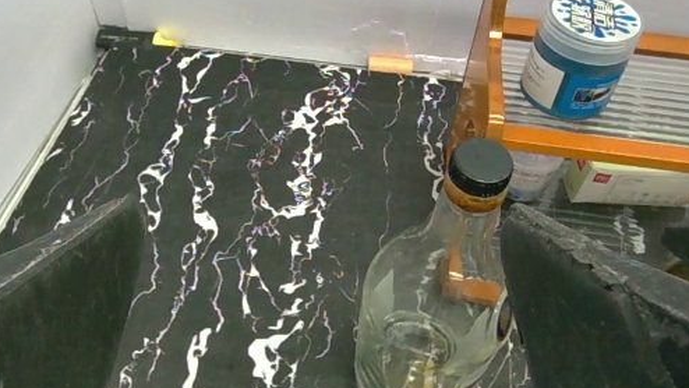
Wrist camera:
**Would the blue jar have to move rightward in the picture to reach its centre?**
No

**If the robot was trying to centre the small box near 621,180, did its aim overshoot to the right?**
No

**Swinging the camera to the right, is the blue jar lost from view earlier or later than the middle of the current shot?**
Later

